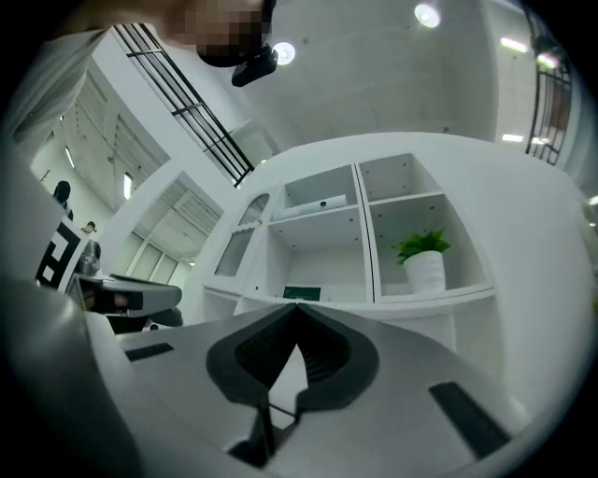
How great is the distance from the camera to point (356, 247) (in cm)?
61.9

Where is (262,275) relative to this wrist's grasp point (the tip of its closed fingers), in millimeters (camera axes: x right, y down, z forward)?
(-143, 99, 433)

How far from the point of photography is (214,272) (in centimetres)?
58.4

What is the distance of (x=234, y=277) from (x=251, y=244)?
15.0 cm

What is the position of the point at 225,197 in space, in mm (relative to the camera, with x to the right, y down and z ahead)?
(-1086, -591, 1889)

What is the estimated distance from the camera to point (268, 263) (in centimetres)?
58.6

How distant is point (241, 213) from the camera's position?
32.07 inches

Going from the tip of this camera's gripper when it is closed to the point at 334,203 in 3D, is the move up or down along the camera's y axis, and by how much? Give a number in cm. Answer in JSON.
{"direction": "up", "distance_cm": 17.6}

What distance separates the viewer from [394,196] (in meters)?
0.67

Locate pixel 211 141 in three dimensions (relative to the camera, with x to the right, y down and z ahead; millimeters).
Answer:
(-1576, -1725, 1991)

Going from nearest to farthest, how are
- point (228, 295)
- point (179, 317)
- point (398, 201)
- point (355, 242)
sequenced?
point (398, 201) < point (228, 295) < point (355, 242) < point (179, 317)

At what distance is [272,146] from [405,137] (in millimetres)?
3261

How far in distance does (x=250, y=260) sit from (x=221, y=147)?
2.72 metres

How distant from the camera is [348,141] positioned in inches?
57.23

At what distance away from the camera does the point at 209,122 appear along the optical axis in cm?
189.9

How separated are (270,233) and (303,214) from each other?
180 millimetres

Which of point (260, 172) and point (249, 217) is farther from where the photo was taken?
point (260, 172)

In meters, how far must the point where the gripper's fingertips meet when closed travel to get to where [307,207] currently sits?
0.48

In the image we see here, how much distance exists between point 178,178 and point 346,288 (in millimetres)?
2345

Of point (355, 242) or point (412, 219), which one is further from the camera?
point (355, 242)

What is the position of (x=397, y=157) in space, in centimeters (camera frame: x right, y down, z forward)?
(44.0, -36.2, 51.0)

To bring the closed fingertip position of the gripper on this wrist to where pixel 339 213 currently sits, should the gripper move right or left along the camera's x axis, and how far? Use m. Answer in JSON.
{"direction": "right", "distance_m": 0.147}

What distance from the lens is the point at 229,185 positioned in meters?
1.95

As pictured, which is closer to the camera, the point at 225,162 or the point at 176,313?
the point at 176,313

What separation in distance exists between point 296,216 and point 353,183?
0.38 m

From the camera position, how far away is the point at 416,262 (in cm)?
27.9

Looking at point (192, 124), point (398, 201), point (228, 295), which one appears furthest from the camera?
point (192, 124)
